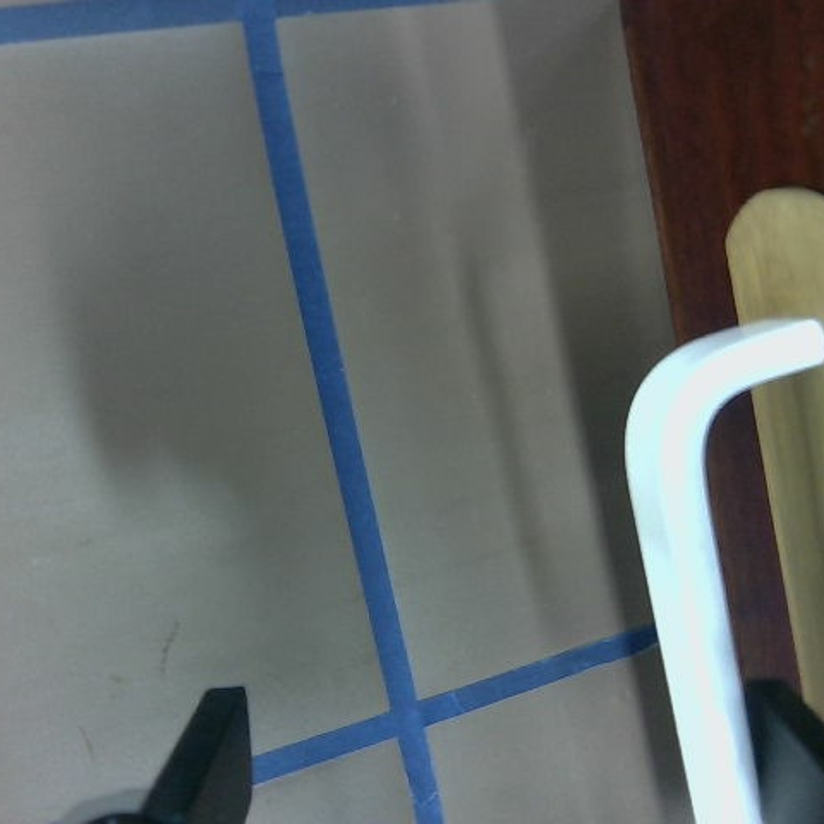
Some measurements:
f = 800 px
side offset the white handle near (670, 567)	right 3 centimetres
